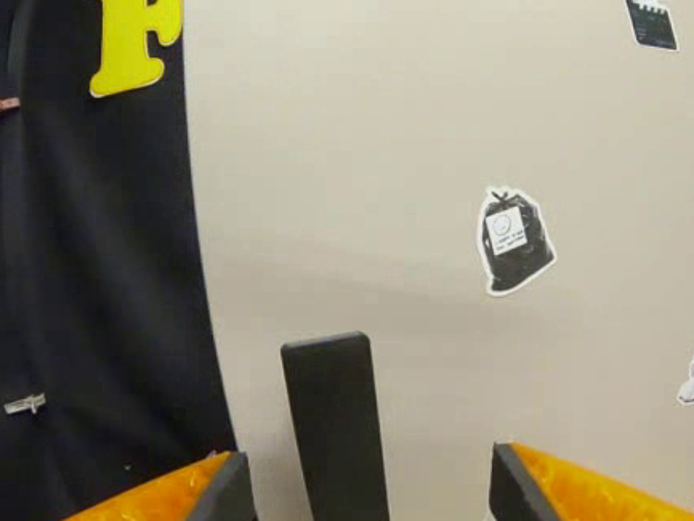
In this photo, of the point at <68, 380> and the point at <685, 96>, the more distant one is the point at <68, 380>.
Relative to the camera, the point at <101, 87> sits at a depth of 33.1 in.
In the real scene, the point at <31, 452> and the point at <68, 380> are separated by 7.9 in, point to point.
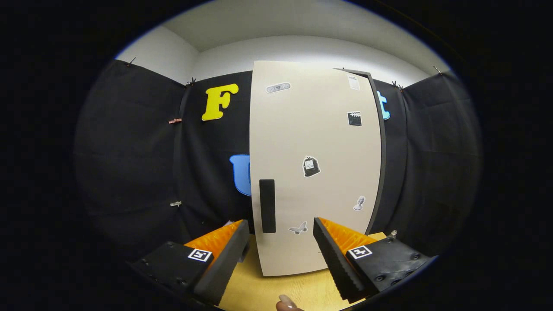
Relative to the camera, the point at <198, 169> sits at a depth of 32.0 in.
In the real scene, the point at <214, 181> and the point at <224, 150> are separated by 9.4 in, point to point.
